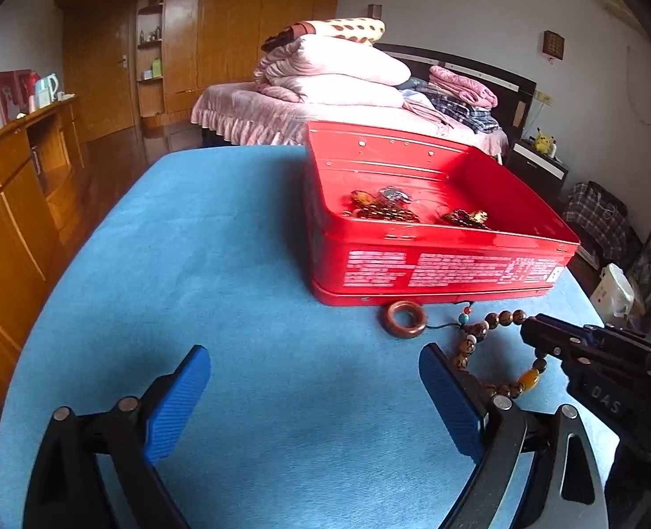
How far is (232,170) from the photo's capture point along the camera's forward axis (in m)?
0.323

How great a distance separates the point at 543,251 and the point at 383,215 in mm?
150

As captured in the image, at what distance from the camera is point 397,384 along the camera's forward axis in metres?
0.141

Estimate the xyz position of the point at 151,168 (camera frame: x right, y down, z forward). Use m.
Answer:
(-0.254, -0.143, 0.325)

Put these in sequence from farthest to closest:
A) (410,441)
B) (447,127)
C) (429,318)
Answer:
(447,127), (429,318), (410,441)

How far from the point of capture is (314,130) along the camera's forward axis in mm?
302

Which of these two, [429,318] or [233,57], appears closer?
[429,318]

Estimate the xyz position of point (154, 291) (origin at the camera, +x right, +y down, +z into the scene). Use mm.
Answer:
(-124, 19, 170)

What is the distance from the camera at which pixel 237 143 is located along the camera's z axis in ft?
4.255

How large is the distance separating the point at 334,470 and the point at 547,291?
0.255 m

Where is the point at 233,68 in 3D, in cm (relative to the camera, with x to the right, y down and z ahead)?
(-106.4, -234.8, 249.2)

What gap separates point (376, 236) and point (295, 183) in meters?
0.189

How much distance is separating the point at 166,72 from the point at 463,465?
3.482m

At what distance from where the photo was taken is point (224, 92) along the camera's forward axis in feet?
4.625

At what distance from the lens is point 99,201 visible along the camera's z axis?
1218mm

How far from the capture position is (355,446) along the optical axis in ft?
0.372

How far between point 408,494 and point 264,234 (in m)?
0.215

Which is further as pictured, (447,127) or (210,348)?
(447,127)

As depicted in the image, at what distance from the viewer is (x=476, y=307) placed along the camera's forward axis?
192 mm

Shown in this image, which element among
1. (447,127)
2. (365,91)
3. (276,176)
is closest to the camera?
(276,176)

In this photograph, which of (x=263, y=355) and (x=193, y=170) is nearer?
(x=263, y=355)

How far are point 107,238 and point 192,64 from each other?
323.8 cm

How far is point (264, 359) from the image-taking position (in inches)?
5.74
